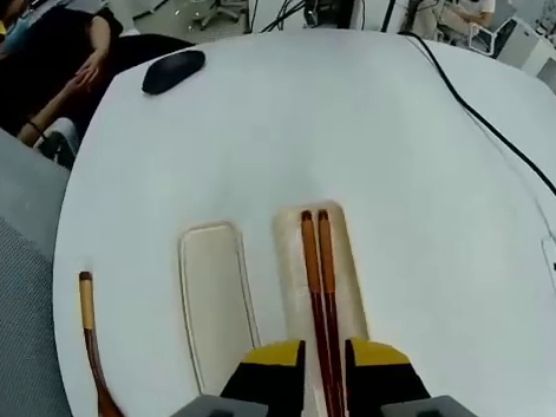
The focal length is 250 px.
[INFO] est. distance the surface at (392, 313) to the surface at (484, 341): 10cm
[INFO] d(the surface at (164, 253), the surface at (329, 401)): 17cm
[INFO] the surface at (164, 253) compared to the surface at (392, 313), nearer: The surface at (392, 313)
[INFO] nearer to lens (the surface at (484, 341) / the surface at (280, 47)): The surface at (484, 341)
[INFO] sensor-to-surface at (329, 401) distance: 13cm
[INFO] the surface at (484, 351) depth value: 13cm
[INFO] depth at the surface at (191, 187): 22cm
